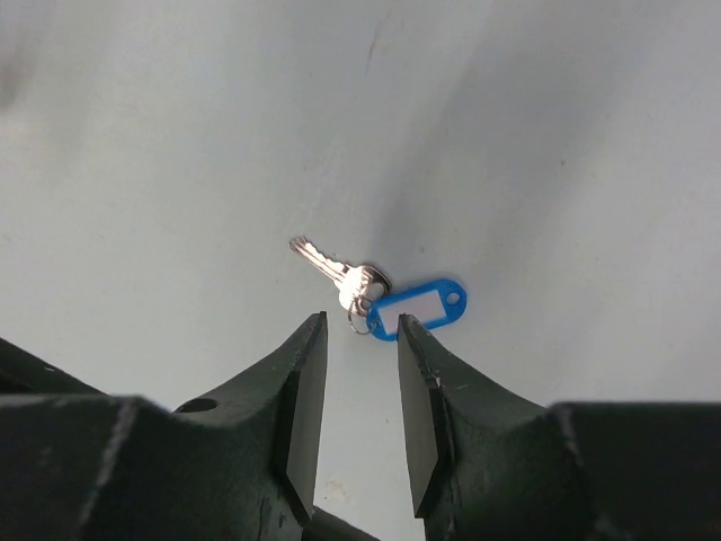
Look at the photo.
Q1. distance camera the point at (570, 331)
Roughly is fine.
A1. 21 cm.

Q2. Which is at less depth: the point at (681, 56) or the point at (167, 194)?
A2. The point at (681, 56).

Q3. The point at (603, 304) — depth? Roughly is fine.
A3. 20 cm.

Q4. Can you estimate how far the point at (570, 331) is from the point at (603, 304)? Roughly is fine.
A4. 2 cm.

Q5. Depth estimate for the point at (80, 158), please. Roughly is fine.
A5. 22 cm.

Q6. how far the point at (167, 194) from the point at (375, 174)
Roughly is fine.
A6. 10 cm.

Q7. what is distance of the point at (386, 117) to the camera
Roughly is fine.
A7. 20 cm.

